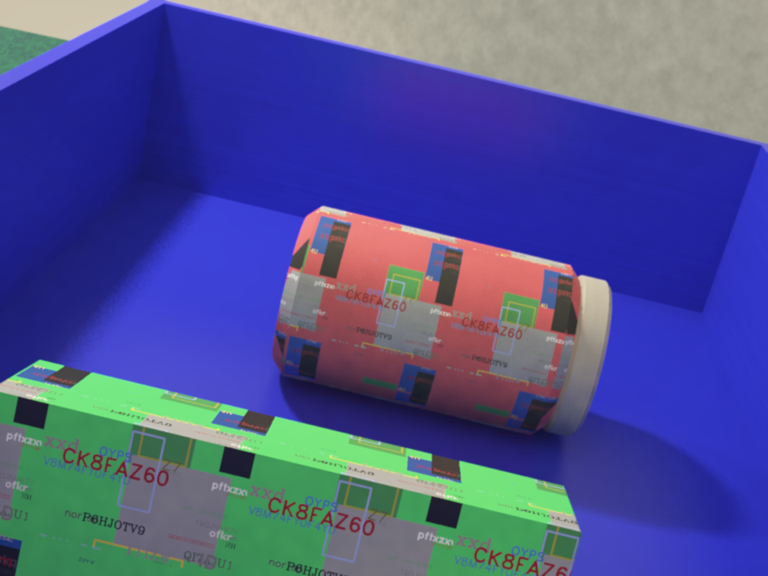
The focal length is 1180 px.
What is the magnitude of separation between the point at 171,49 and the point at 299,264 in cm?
27.8

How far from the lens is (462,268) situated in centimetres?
53.2

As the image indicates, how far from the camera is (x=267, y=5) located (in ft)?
18.461

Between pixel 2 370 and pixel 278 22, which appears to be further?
pixel 278 22

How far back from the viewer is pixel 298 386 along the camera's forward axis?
56.4cm

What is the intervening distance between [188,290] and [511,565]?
1.145 feet

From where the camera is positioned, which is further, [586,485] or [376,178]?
[376,178]

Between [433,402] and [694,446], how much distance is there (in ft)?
0.483

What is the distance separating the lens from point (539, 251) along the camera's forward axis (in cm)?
77.2

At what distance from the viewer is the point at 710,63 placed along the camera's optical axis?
402.8cm

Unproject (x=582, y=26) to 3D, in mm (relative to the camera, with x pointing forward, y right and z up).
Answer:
(4378, 735, 973)

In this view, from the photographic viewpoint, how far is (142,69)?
2.369 ft

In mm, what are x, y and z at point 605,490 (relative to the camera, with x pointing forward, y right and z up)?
(536, 101, -92)

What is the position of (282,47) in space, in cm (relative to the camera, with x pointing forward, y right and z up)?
(73.9, -6.3, 15.1)

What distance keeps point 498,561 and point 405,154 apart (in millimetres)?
461

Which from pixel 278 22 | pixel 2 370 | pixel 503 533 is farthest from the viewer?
pixel 278 22

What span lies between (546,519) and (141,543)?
0.113m

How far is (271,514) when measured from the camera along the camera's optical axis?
32.6 centimetres

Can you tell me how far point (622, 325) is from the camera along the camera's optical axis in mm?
727

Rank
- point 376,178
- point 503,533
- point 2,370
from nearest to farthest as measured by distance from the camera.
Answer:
point 503,533 < point 2,370 < point 376,178

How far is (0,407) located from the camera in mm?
325

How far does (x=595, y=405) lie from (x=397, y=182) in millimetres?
222

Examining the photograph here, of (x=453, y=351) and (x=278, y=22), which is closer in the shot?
(x=453, y=351)
